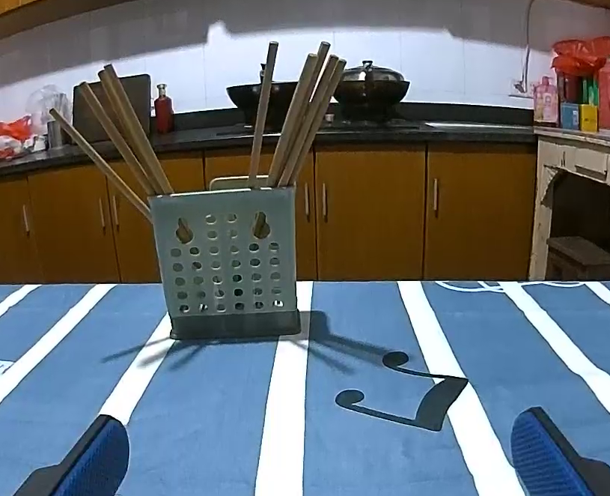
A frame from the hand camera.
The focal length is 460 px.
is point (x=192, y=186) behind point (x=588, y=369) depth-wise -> yes
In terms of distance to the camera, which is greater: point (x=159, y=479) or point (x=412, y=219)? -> point (x=412, y=219)
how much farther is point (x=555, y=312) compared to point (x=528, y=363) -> 0.10 metres
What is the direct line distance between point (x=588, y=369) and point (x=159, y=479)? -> 0.36 metres
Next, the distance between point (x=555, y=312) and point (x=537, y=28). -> 1.99 metres
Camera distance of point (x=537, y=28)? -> 1.86 metres
